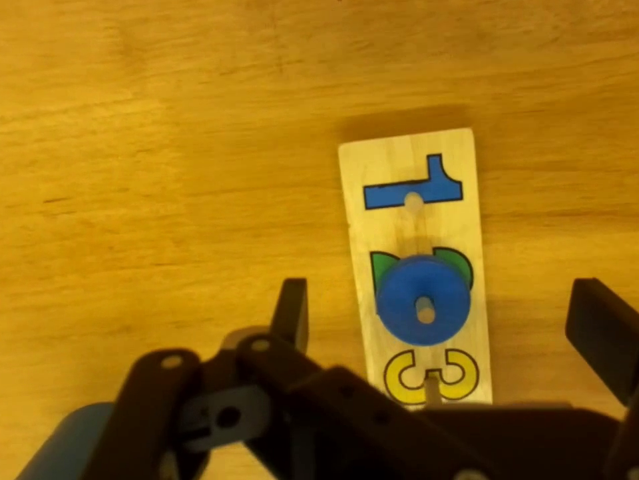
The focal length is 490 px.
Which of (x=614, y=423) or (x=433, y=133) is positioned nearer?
(x=614, y=423)

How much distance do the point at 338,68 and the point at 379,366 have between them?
0.130 metres

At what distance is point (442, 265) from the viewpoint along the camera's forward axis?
0.635 ft

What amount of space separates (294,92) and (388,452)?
160 mm

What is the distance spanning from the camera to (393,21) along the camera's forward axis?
0.192 metres

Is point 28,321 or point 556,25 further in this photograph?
point 28,321

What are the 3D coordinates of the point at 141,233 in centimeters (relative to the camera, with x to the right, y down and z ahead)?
(-8.0, -0.3, 22.6)

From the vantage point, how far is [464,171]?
19.2 centimetres

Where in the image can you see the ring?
(403, 287)

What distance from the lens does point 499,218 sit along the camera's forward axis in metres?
0.203

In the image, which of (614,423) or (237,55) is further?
(237,55)

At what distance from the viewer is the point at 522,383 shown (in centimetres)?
21.9

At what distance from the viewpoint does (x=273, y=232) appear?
218 millimetres

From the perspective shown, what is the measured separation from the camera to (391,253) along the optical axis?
8.16 inches

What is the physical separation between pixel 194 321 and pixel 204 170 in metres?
0.071

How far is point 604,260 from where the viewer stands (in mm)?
201

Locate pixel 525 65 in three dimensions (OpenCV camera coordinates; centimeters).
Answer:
(8.1, -6.9, 18.8)

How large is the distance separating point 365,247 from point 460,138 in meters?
0.059
